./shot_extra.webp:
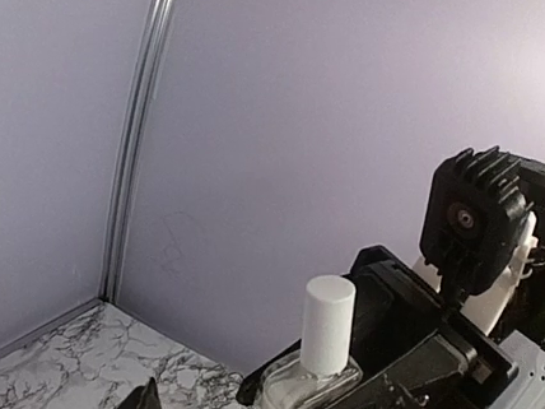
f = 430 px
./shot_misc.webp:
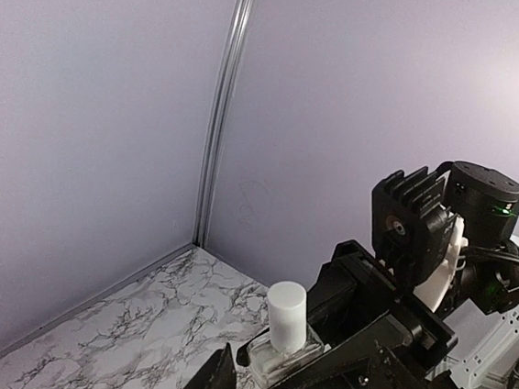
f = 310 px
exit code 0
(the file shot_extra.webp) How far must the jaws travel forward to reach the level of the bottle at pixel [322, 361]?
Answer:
Around 34 mm.
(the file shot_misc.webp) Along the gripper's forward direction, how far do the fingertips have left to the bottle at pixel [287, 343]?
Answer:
Around 28 mm.
